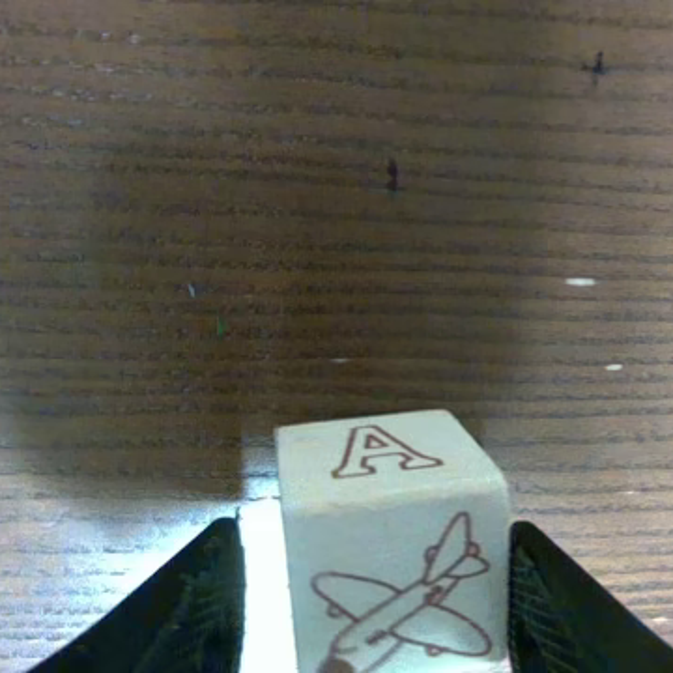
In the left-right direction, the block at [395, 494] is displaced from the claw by 4 mm to the right.
